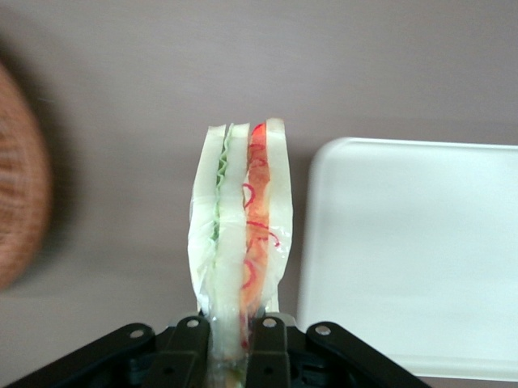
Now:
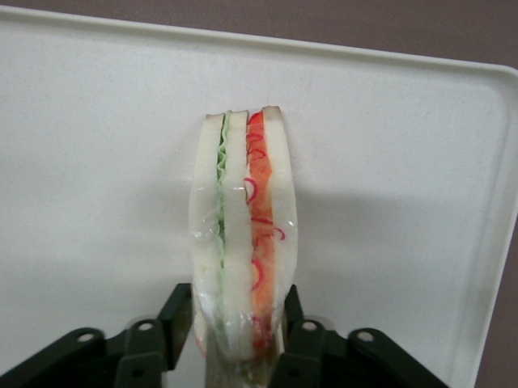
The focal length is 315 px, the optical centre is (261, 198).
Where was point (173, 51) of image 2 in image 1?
[473, 152]
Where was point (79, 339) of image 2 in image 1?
on the gripper
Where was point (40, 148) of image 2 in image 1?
[379, 213]
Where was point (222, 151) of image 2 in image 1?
moved
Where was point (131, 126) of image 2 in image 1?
[438, 198]
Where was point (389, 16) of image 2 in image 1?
out of view
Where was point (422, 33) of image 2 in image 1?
out of view
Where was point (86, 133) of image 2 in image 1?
[409, 203]
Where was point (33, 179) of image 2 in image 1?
[372, 232]
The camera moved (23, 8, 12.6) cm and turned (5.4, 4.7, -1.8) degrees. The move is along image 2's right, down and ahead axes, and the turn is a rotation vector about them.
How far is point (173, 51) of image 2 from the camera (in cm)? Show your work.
In image 1: (473, 152)
Lens distortion: small
Corrected for the turn = (473, 152) rotated by (-5.4, -4.7, 1.8) degrees = (437, 189)
Parallax in x = 437 - 173 = 264 px
Pixels from centre = 437 - 261 = 176 px
Depth = (focal length * move right - pixels from centre * move ahead) / parallax = (315 * 23 - 176 * 12.6) / 264 = (7245 - 2217.6) / 264 = 5027.4 / 264 = 19.0 cm
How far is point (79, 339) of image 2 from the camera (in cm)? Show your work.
In image 1: it moves with the camera, so can't triangulate
Estimated depth: about 10.5 cm
